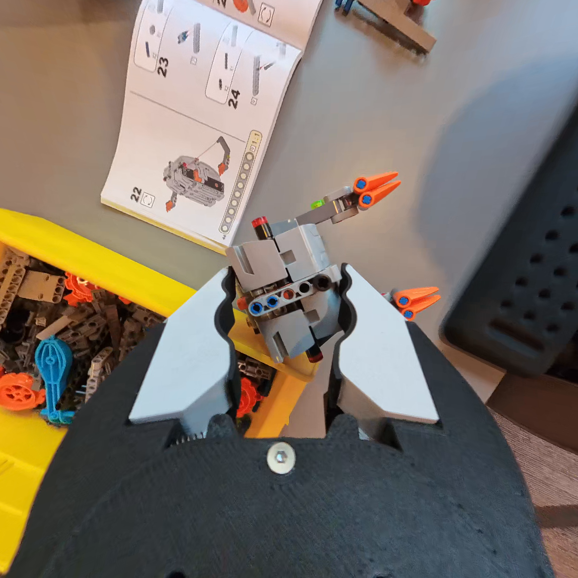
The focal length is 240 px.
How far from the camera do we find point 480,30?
0.199 metres

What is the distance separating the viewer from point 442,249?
22.5 centimetres

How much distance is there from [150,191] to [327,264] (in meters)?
0.190

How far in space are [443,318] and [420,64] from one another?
22.3cm

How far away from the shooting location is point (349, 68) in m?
0.206

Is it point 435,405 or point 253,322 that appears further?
point 253,322

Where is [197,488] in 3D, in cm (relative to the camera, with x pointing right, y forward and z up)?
(-1.7, 4.6, -3.8)

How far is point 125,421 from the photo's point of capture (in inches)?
2.39

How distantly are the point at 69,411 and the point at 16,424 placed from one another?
0.056m

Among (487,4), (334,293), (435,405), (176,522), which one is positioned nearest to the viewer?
(176,522)

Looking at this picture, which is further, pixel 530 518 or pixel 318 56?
pixel 318 56

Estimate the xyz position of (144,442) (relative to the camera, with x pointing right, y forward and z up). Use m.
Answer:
(-0.034, 0.056, -0.036)

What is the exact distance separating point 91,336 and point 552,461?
1.699 m

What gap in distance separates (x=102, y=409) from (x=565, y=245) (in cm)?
31.7

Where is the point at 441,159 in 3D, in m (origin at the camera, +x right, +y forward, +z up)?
(0.134, 0.214, 0.115)

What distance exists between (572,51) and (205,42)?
0.298 metres

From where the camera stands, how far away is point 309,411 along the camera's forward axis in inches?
9.90

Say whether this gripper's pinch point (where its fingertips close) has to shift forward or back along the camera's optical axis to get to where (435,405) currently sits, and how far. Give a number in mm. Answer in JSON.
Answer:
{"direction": "back", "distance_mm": 89}

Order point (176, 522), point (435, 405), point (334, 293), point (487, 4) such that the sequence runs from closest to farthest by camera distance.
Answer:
point (176, 522), point (435, 405), point (334, 293), point (487, 4)

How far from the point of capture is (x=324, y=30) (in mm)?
202

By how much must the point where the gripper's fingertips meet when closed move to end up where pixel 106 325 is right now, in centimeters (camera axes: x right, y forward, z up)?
(-16.5, 6.7, -4.8)

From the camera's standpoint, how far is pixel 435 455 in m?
0.054

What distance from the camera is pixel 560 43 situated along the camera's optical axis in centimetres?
19.9

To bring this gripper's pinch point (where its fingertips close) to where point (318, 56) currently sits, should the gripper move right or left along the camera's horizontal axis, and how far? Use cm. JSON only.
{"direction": "right", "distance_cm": 2.5}

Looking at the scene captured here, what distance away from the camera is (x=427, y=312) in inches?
9.20

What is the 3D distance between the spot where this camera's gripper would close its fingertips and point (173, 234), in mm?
137

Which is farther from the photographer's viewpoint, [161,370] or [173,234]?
[173,234]
